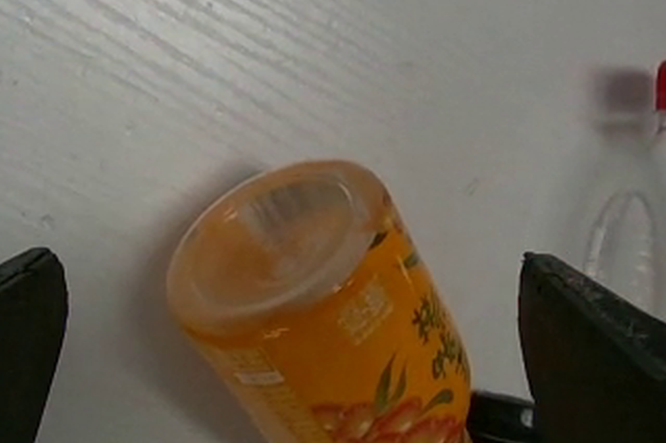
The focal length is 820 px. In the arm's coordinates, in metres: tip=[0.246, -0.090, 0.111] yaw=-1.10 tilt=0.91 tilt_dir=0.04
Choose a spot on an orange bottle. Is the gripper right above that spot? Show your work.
Orange bottle: at (302, 294)
Going straight down, the gripper lands at: (142, 209)
Offset right in the picture ≈ 0.017 m
Offset up in the picture ≈ -0.012 m
Picture right, in the arm's axes = (cos(yaw), sin(yaw)) = (cos(-1.10), sin(-1.10)) = (0.454, -0.891)
Picture up, in the arm's axes = (-sin(yaw), cos(yaw)) = (0.891, 0.454)
Move = offset right * picture right + offset up * picture up = 0.017 * (0.454, -0.891) + (-0.012) * (0.891, 0.454) = (-0.003, -0.021) m
New position = tip + move = (0.246, -0.090) + (-0.003, -0.021) = (0.243, -0.111) m
Distance to move = sqrt((-0.003)^2 + (-0.021)^2) = 0.021 m
Lined up (within 0.02 m)? 0.021 >= 0.02, so no
